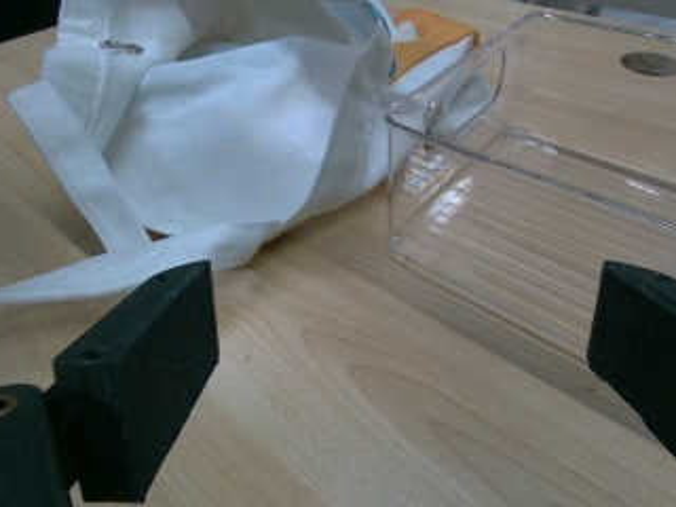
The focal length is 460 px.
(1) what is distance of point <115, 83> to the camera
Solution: roughly 29.7 cm
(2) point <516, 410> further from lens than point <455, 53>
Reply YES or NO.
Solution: NO
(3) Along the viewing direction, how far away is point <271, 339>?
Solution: roughly 20.8 cm
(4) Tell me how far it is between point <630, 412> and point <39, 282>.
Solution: roughly 26.1 cm
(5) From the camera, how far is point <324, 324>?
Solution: roughly 21.1 cm
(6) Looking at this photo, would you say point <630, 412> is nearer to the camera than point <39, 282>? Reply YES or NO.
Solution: YES
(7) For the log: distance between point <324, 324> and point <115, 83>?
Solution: roughly 21.3 cm
